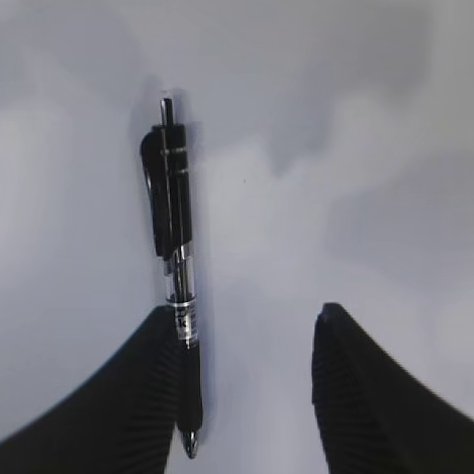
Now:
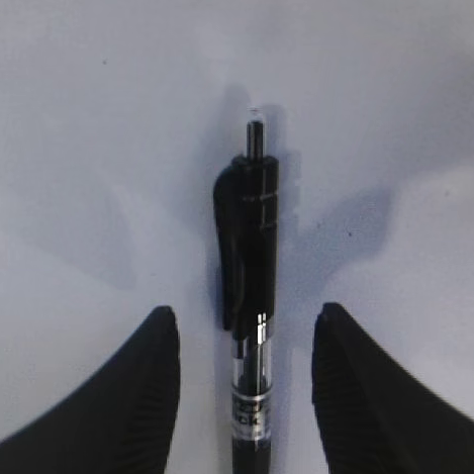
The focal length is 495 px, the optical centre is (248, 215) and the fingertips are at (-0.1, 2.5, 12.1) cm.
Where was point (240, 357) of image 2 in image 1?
[169, 273]
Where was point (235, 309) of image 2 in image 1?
[163, 238]
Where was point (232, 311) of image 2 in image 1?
[161, 239]
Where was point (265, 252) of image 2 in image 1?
[179, 189]
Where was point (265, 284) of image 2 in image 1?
[182, 213]
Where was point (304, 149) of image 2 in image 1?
[206, 118]
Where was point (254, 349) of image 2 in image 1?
[179, 265]
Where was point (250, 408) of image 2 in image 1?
[178, 313]
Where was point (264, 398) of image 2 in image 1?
[189, 305]
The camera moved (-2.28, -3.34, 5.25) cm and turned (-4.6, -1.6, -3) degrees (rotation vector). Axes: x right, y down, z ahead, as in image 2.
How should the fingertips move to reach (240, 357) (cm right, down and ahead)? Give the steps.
In image 1: (169, 273)
Lens distortion: small
Without the rotation = (169, 273) rotated by (4.6, 1.6, 3) degrees = (182, 229)
Disparity in y = 229 - 357 = -128 px
Pixels from centre = 229 - 215 = 14 px
Depth = (focal length * move down - pixels from centre * move ahead) / disparity = (495 * (-3.34) - 14 * 5.25) / (-128) = (-1653.3 - 73.5) / (-128) = -1726.8 / (-128) = 13.5 cm
Right of the camera = (x - centre x) * depth / focal length = (240 - 248) * 13.5 / 495 = -0.2 cm
Down from the camera = (y - centre y) * depth / focal length = (357 - 215) * 13.5 / 495 = 3.9 cm
From the fingertips = (right, down, depth) - fingertips = (-0.2, 3.9, 13.5) - (-0.1, 2.5, 12.1) = (-0.1, 1.4, 1.4) cm
If I closed now, would that point be between the fingertips? maybe
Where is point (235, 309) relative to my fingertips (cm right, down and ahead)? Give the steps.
In image 1: (163, 238)
Lens distortion: small
Without the rotation = (163, 238) rotated by (4.6, 1.6, 3) degrees = (177, 194)
Disparity in y = 194 - 309 = -115 px
Pixels from centre = 194 - 215 = -21 px
Depth = (focal length * move down - pixels from centre * move ahead) / disparity = (495 * (-3.34) - (-21) * 5.25) / (-115) = (-1653.3 - (-110.25)) / (-115) = -1543.05 / (-115) = 13.4 cm
Right of the camera = (x - centre x) * depth / focal length = (235 - 248) * 13.4 / 495 = -0.4 cm
Down from the camera = (y - centre y) * depth / focal length = (309 - 215) * 13.4 / 495 = 2.5 cm
From the fingertips = (right, down, depth) - fingertips = (-0.4, 2.5, 13.4) - (-0.1, 2.5, 12.1) = (-0.3, 0.0, 1.3) cm
If I closed now, would that point be between the fingertips? maybe
